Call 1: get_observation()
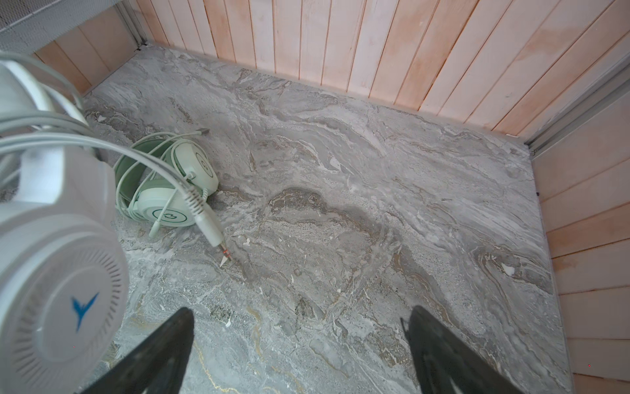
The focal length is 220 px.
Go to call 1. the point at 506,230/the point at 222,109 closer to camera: the point at 506,230
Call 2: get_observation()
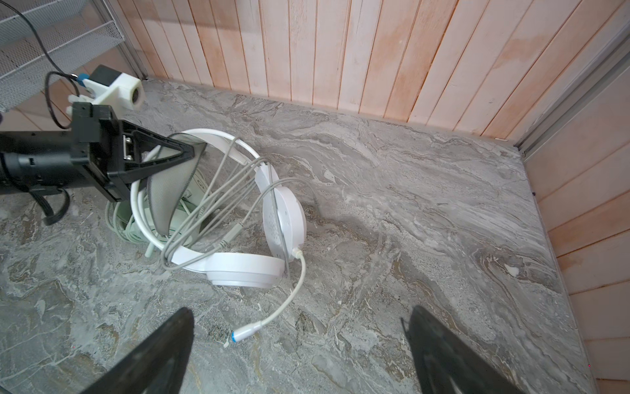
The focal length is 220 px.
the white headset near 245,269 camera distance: 8.5 in
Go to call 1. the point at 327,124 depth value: 21.6 in
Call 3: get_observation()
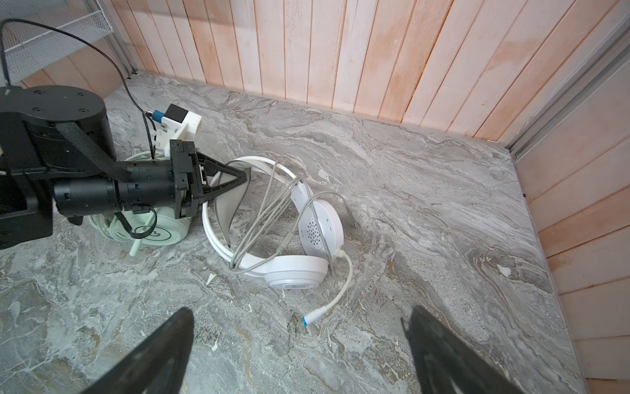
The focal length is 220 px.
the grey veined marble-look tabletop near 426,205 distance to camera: 17.7 in
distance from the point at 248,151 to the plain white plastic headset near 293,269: 13.6 in
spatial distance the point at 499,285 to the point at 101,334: 24.7 in
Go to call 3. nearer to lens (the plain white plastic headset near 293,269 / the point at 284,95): the plain white plastic headset near 293,269
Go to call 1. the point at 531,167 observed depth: 19.4 in
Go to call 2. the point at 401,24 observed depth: 18.7 in
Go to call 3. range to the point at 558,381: 11.7 in
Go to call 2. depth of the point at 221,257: 8.6 in
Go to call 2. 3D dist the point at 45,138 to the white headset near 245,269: 9.0 in
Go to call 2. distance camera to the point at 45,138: 8.4 in
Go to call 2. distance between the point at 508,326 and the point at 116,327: 23.9 in
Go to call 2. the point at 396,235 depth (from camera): 16.5 in
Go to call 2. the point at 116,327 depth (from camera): 13.7 in
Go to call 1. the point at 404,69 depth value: 21.4 in
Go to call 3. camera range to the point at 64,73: 24.4 in
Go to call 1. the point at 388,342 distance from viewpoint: 13.2 in
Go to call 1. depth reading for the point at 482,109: 21.4 in
